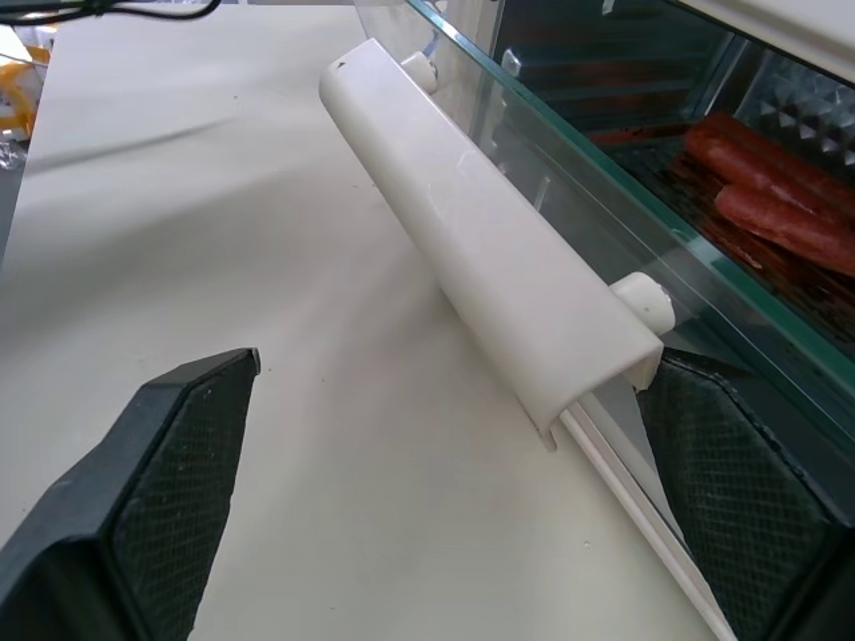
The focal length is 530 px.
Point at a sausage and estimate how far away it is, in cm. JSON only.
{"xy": [823, 241], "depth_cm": 21.4}
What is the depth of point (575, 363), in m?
0.083
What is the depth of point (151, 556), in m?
0.061
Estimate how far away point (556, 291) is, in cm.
9.0
